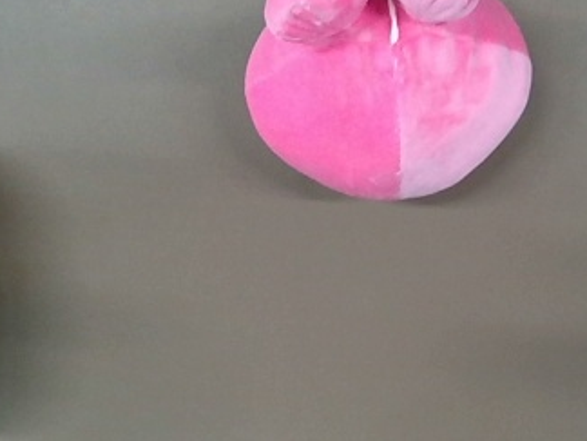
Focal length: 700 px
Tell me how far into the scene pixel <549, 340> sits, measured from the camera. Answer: Measured from the camera, pixel <549, 340> is 54.7 cm away.
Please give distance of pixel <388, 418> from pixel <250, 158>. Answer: Measured point to point, pixel <388, 418> and pixel <250, 158> are 24.4 cm apart.
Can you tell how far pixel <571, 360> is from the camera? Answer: The distance between the lens and pixel <571, 360> is 54.8 cm.
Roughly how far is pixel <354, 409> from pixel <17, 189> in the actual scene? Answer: Measured in 3D, the distance from pixel <354, 409> to pixel <17, 189> is 33.1 cm.
